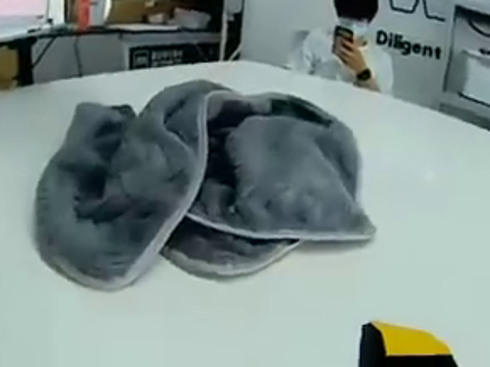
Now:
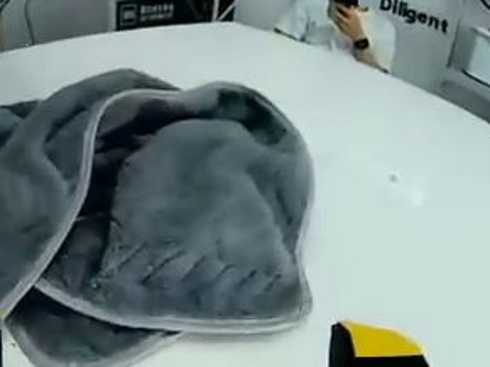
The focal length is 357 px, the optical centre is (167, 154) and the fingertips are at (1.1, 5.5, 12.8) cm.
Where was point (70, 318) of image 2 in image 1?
[216, 237]
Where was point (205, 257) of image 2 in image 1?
[302, 193]
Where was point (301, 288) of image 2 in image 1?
[365, 218]
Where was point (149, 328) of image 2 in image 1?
[277, 239]
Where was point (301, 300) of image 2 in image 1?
[367, 225]
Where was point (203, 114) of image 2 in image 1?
[265, 114]
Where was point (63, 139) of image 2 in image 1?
[178, 120]
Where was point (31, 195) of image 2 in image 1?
[163, 158]
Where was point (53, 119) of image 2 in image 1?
[165, 107]
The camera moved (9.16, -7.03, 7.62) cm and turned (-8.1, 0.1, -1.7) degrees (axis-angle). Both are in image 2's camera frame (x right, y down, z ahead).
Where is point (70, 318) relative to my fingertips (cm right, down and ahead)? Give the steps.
In image 1: (216, 237)
Lens distortion: too large to triangulate
Depth by eye ≈ 19.0 cm
Right of the camera ≈ -5.7 cm
Down from the camera ≈ 9.7 cm
From the fingertips = (right, down, depth) − fingertips = (-5.7, 9.7, 19.0) − (1.1, 5.5, 12.8) = (-6.8, 4.2, 6.2) cm
Between the fingers? no
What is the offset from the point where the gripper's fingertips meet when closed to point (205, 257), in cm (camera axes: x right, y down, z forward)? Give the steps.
In image 1: (302, 193)
Lens distortion: small
With the camera's turn undone = (302, 193) rotated by (8.1, -0.1, 1.7) degrees = (300, 146)
Disparity in y = 146 − 257 = -111 px
Pixels from centre = 146 − 154 = -8 px
Depth = (focal length × move down − pixels from centre × move ahead) / disparity = (357 × (-7.03) − (-8) × 7.62) / (-111) = (-2509.71 − (-60.96)) / (-111) = -2448.75 / (-111) = 22.1 cm
Right of the camera ≈ 2.4 cm
Down from the camera ≈ 6.6 cm
From the fingertips = (right, down, depth) − fingertips = (2.4, 6.6, 22.1) − (1.1, 5.5, 12.8) = (1.3, 1.1, 9.3) cm
Between the fingers? no
